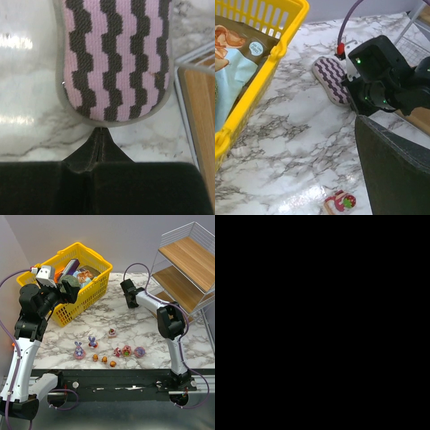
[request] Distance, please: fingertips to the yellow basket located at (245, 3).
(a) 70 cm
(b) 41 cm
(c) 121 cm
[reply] b
